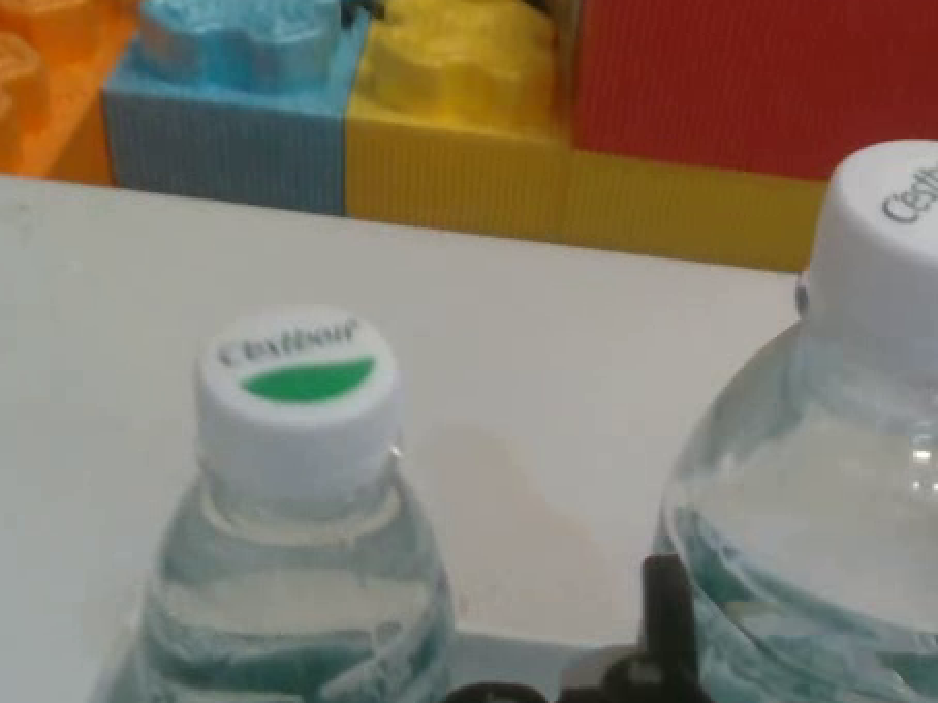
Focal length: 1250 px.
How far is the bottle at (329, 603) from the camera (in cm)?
22.5
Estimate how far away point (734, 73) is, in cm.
80.6
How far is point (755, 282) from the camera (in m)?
0.584
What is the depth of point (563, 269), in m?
0.567
